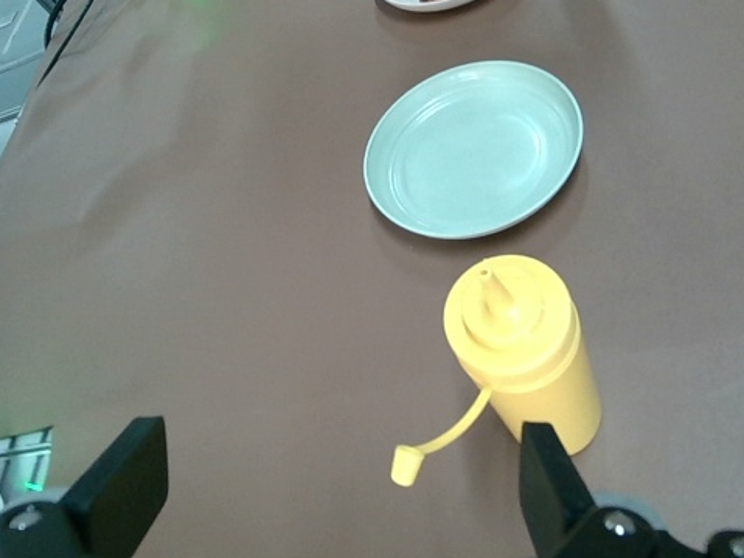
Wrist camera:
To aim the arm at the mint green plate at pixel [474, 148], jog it 9.3 centimeters to the right and 7.7 centimeters up.
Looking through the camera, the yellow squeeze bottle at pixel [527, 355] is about 27.0 centimeters away.
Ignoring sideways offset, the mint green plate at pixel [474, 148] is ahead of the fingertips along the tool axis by 40.1 centimeters.
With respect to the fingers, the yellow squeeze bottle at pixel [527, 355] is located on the right.
